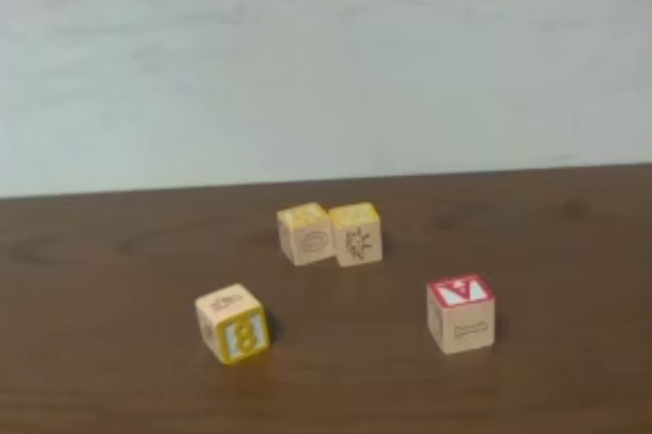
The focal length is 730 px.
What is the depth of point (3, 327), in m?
0.466
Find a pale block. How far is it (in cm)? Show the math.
Location: (306, 228)
Endpoints: (300, 205), (312, 263)
Span in the image = sqrt((312 - 300)**2 + (263 - 205)**2) = 59 px
True span ~ 3.9 cm
Distance from the camera = focal length * true span / span in the image = 730 * 3.9 / 59 = 48.3 cm
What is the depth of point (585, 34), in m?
0.537
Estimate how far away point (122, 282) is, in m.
0.503
